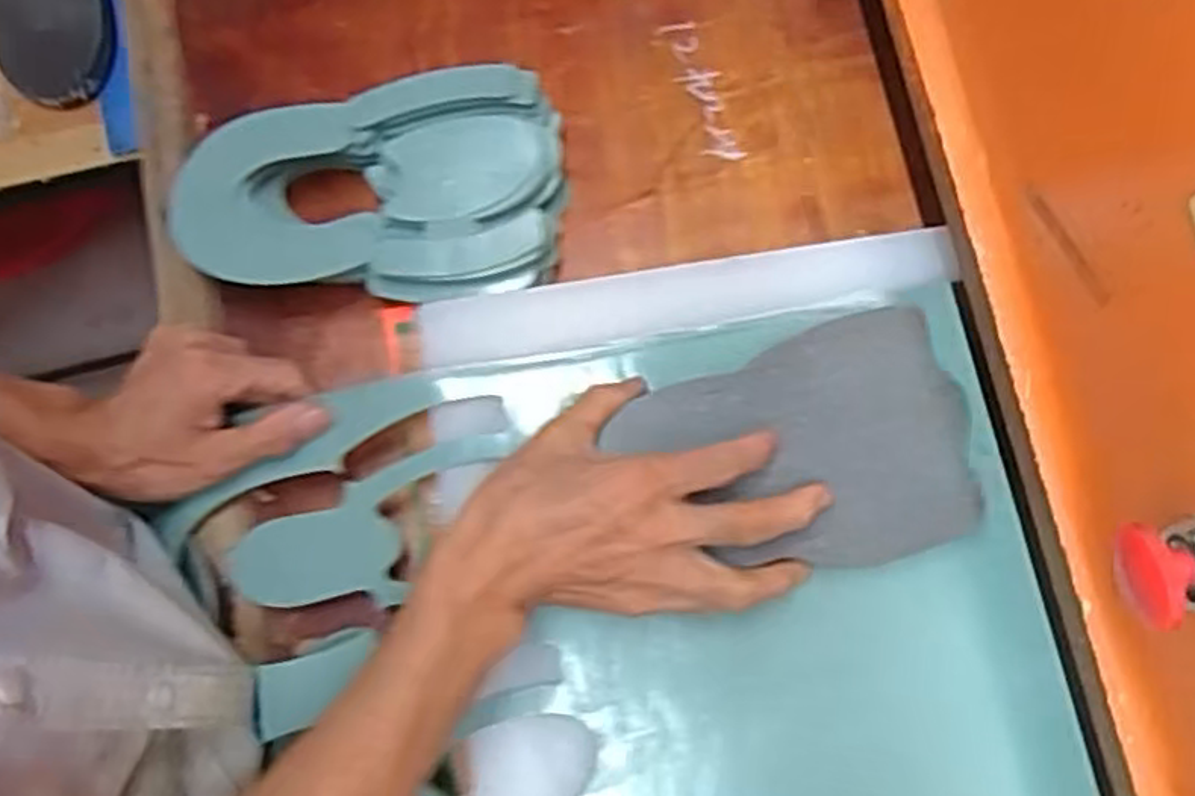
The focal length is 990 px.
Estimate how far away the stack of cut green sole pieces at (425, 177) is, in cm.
57.1
